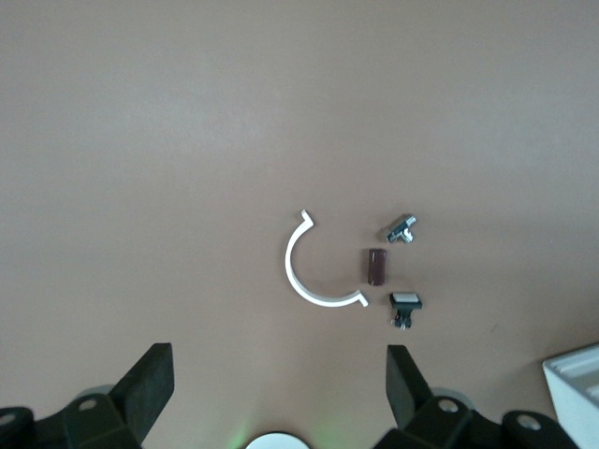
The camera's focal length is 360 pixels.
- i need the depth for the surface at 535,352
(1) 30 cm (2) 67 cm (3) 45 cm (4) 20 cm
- (2)
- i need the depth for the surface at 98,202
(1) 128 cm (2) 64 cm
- (2)
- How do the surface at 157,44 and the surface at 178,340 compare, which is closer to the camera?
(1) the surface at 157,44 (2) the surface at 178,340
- (1)
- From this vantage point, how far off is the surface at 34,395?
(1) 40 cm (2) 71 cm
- (2)
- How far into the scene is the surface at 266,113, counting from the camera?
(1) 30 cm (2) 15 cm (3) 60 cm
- (3)
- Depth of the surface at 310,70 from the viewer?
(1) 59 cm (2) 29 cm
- (1)
